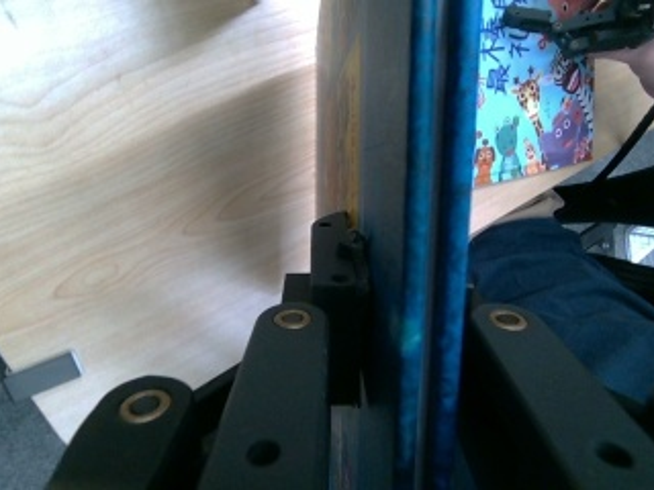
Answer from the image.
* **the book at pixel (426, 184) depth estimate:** 0.063 m
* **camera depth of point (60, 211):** 0.300 m
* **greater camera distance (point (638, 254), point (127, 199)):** point (638, 254)
